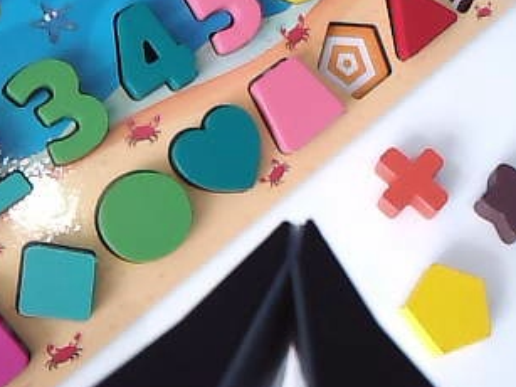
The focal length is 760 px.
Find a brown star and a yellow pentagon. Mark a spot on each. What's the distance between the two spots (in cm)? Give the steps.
Brown star: at (513, 204), depth ≈ 32.5 cm
Yellow pentagon: at (446, 308), depth ≈ 30.0 cm
Offset in the image plane ≈ 5.0 cm
Depth offset = 32.5 − 30.0 = 2.5 cm
Total distance = √(offset in the image plane² + depth offset²) = √(5.0² + 2.5²) = 5.6 cm
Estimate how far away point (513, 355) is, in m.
0.308
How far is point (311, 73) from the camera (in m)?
0.322
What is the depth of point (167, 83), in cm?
30.2
